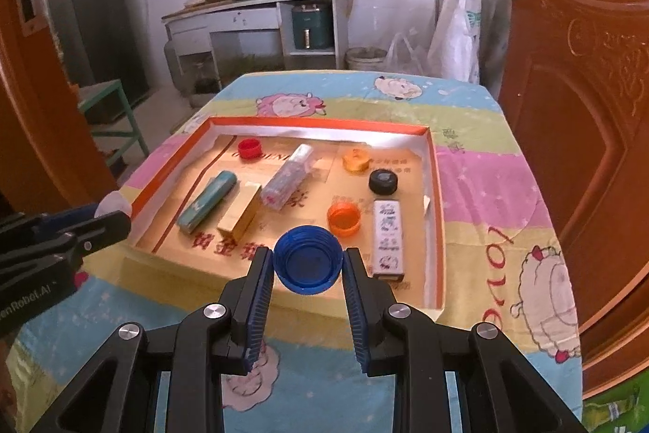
1. If arms enter from the left and right edges of the photo and the nearer arm always does the grasp, should the right arm take the cloth @ (507, 275)? Return JSON.
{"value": "yes"}
2. To stretch a string straight from the camera to one object, which needs the longer string, the blue cap @ (308, 254) or the black cap @ (384, 182)? Return JSON.
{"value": "the black cap"}
3. Would lifting the cloth @ (507, 275) straight up in the picture leave it on the right side of the image? Return JSON.
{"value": "yes"}
